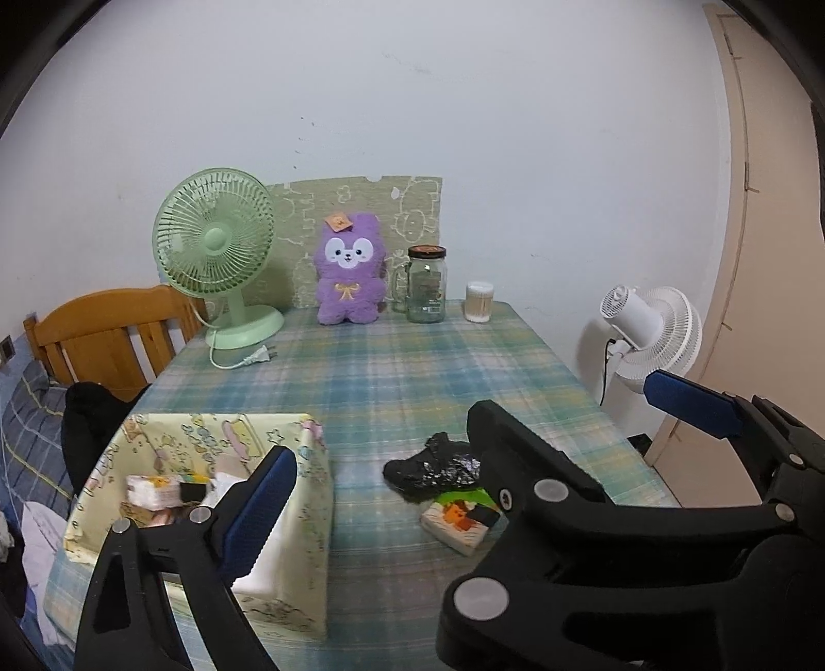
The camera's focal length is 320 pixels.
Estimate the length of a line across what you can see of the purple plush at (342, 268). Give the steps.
Actual size ≈ 12.7 cm
Endpoints: (316, 269), (382, 267)
Size in pixels = √((382 - 316)² + (269 - 267)²) = 66 px
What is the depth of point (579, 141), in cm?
54.1
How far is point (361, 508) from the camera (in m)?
0.265
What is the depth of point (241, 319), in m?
0.553
